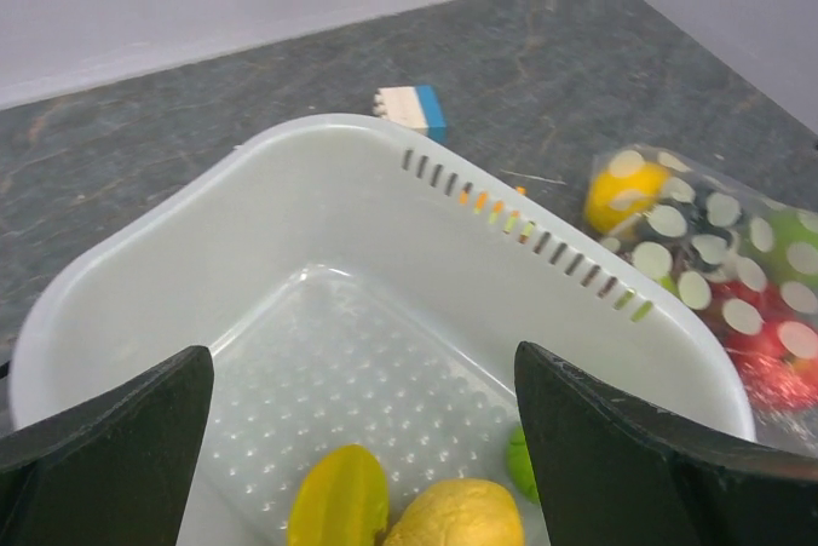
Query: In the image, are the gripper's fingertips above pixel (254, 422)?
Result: yes
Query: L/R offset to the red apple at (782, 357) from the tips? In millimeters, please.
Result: 307 right
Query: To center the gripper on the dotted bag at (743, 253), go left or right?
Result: right
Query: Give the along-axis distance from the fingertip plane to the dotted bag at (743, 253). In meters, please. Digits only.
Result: 0.204
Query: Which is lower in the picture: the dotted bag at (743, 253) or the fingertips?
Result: the fingertips
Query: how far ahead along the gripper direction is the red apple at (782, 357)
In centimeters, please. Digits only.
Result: 12.3
